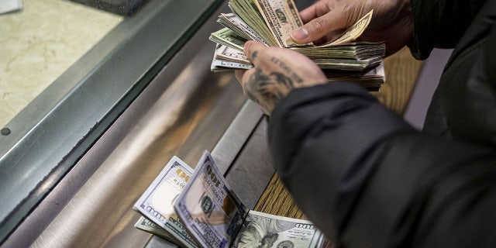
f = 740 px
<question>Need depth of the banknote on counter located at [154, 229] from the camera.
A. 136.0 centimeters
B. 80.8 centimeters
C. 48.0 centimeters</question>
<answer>B</answer>
